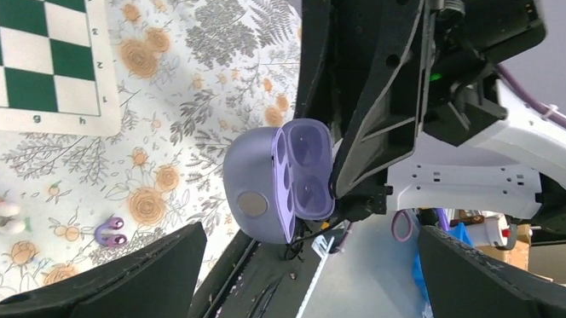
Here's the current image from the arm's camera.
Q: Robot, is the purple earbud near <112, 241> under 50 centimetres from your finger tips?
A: yes
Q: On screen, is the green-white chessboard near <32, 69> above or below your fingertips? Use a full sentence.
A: In the picture, the green-white chessboard near <32, 69> is above the fingertips.
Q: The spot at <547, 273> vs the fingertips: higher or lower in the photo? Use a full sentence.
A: In the photo, the spot at <547, 273> appears lower than the fingertips.
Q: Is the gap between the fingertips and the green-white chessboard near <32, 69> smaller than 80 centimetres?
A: yes
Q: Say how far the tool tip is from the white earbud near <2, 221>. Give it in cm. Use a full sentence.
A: Measured from the fingertips, the white earbud near <2, 221> is 28.9 centimetres away.
